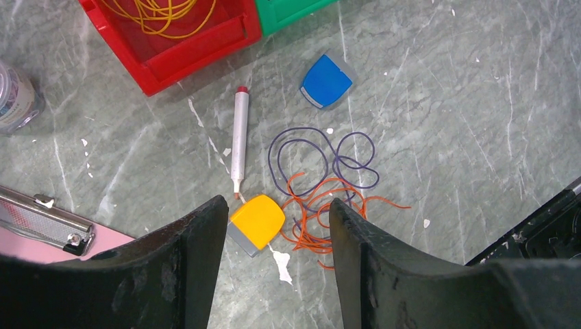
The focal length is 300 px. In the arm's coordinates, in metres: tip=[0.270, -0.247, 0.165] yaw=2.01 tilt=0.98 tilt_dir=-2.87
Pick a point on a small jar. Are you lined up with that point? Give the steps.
Small jar: at (20, 101)
Going straight down, the gripper lands at: (247, 194)
Offset right in the picture ≈ -0.184 m
Offset up in the picture ≈ 0.073 m
Picture right, in the arm's axes = (cos(yaw), sin(yaw)) = (cos(2.01), sin(2.01)) = (-0.425, 0.905)
Picture up, in the arm's axes = (-sin(yaw), cos(yaw)) = (-0.905, -0.425)
Move = offset right · picture right + offset up · picture up = -0.184 · (-0.425, 0.905) + 0.073 · (-0.905, -0.425) = (0.012, -0.198) m
Goal = tip + move = (0.270, -0.247) + (0.012, -0.198) = (0.282, -0.445) m
Distance to move = √(0.012² + (-0.198)²) = 0.198 m
Lined up (within 0.02 m)? 0.198 ≥ 0.02, so no
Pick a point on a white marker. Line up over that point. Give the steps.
White marker: at (240, 105)
Going straight down, the gripper lands at: (247, 194)
Offset right in the picture ≈ -0.010 m
Offset up in the picture ≈ 0.087 m
Picture right, in the arm's axes = (cos(yaw), sin(yaw)) = (cos(2.01), sin(2.01)) = (-0.425, 0.905)
Picture up, in the arm's axes = (-sin(yaw), cos(yaw)) = (-0.905, -0.425)
Move = offset right · picture right + offset up · picture up = -0.010 · (-0.425, 0.905) + 0.087 · (-0.905, -0.425) = (-0.074, -0.046) m
Goal = tip + move = (0.270, -0.247) + (-0.074, -0.046) = (0.196, -0.293) m
Distance to move = √((-0.074)² + (-0.046)²) = 0.087 m
Already lined up (within 0.02 m)? 0.087 ≥ 0.02, so no
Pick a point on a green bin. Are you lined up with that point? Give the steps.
Green bin: at (275, 17)
Going straight down, the gripper lands at: (247, 194)
Offset right in the picture ≈ 0.017 m
Offset up in the picture ≈ 0.163 m
Picture right, in the arm's axes = (cos(yaw), sin(yaw)) = (cos(2.01), sin(2.01)) = (-0.425, 0.905)
Picture up, in the arm's axes = (-sin(yaw), cos(yaw)) = (-0.905, -0.425)
Move = offset right · picture right + offset up · picture up = 0.017 · (-0.425, 0.905) + 0.163 · (-0.905, -0.425) = (-0.155, -0.054) m
Goal = tip + move = (0.270, -0.247) + (-0.155, -0.054) = (0.115, -0.301) m
Distance to move = √((-0.155)² + (-0.054)²) = 0.164 m
Lined up (within 0.02 m)? 0.164 ≥ 0.02, so no
